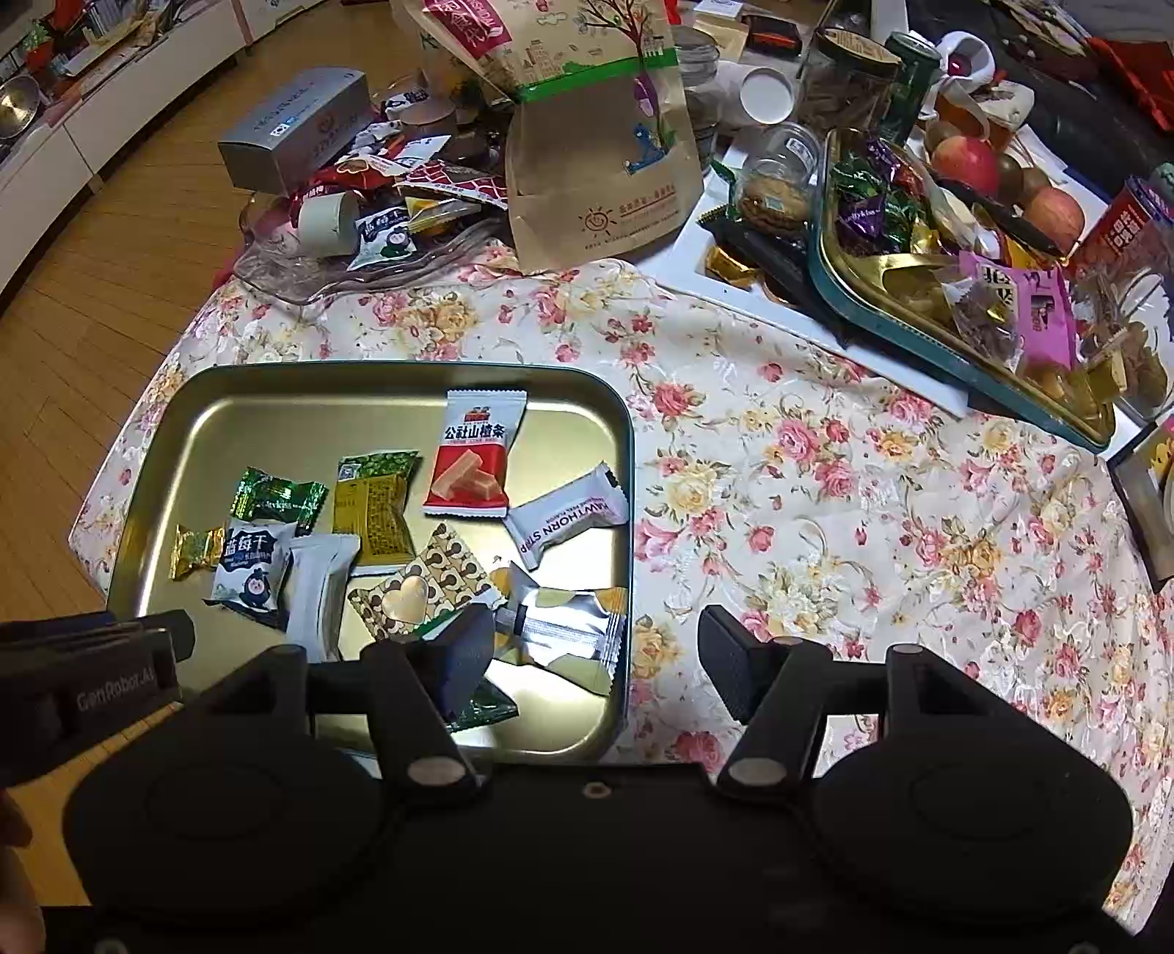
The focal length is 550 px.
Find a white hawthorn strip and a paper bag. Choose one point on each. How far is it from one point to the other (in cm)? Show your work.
White hawthorn strip: pixel (569, 514), depth ≈ 27.5 cm
Paper bag: pixel (602, 147), depth ≈ 29.5 cm
Offset in the image plane ≈ 22.5 cm
Depth offset = 29.5 - 27.5 = 2.0 cm
Straight-line distance = sqrt(offset in the image plane^2 + depth offset^2) = sqrt(22.5^2 + 2.0^2) = 22.6 cm
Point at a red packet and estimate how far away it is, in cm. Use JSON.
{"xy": [474, 456], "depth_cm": 28.9}
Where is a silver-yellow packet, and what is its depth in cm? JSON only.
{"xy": [566, 624], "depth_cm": 25.2}
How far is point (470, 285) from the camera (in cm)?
31.9
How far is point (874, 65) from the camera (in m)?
0.31
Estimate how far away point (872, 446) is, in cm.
31.2
